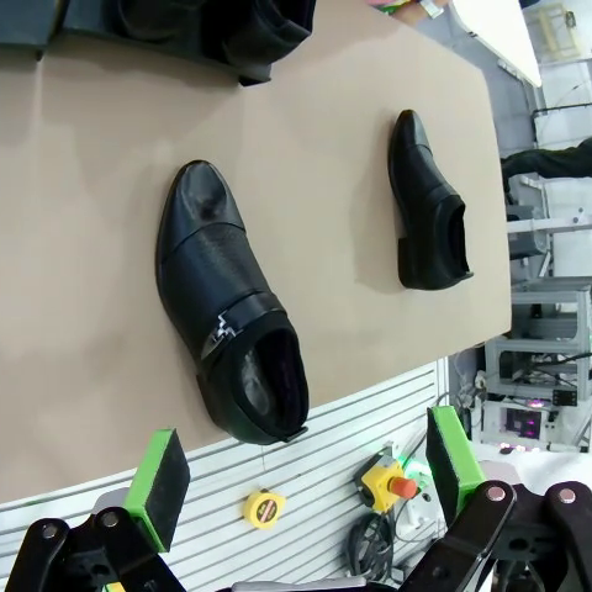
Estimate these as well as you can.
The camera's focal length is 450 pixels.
Input: Estimate the actual length of the shoe at (236,329). Tell me briefly.
Output: Probably 10.0 inches.
Input: Do you know how wide the shoe at (236,329) is? Tell me briefly.
Output: Somewhere near 3.7 inches.
Input: Say the depth of the shoe at (236,329). Tell me briefly.
Output: 14.5 inches.
